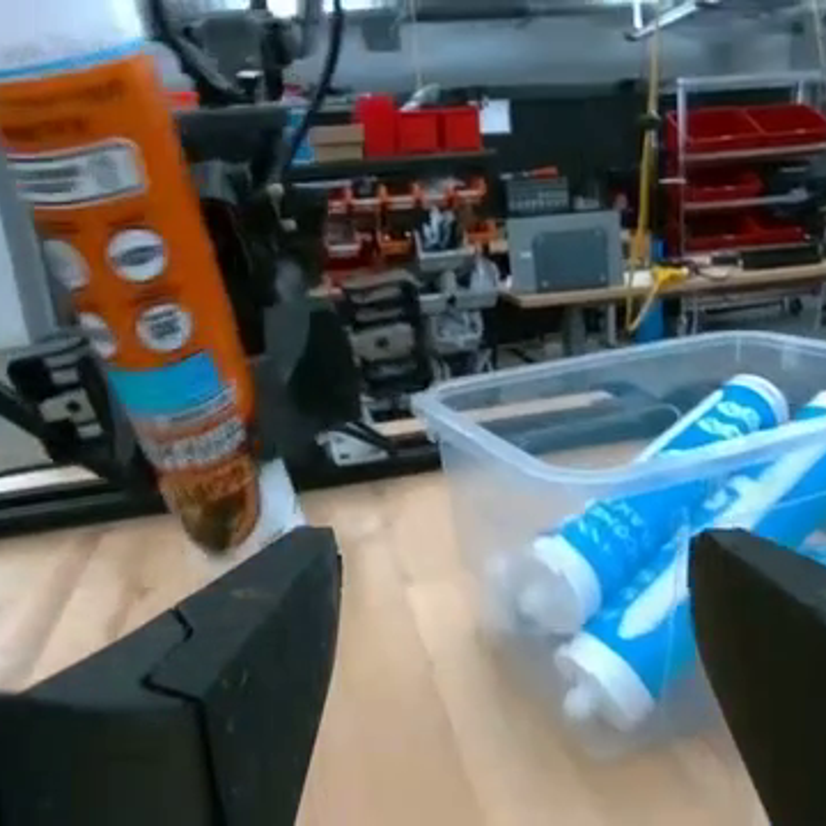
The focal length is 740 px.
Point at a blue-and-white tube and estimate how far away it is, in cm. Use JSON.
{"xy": [583, 560], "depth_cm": 35.8}
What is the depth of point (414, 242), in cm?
229.3
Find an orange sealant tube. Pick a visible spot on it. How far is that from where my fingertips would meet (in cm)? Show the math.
Where the fingertips would meet: pixel (514, 543), depth ≈ 10.9 cm
Orange sealant tube: pixel (79, 106), depth ≈ 20.8 cm
Forward = object depth - fingertip depth = 20.8 - 10.9 = 9.9 cm
Right of the fingertips ≈ -11.3 cm
Down from the fingertips ≈ -10.6 cm
Straight-line distance = √(forward² + right² + down²) = √(9.9² + (-11.3)² + (-10.6)²) = 18.4 cm
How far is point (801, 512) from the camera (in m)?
0.365
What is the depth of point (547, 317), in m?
2.460
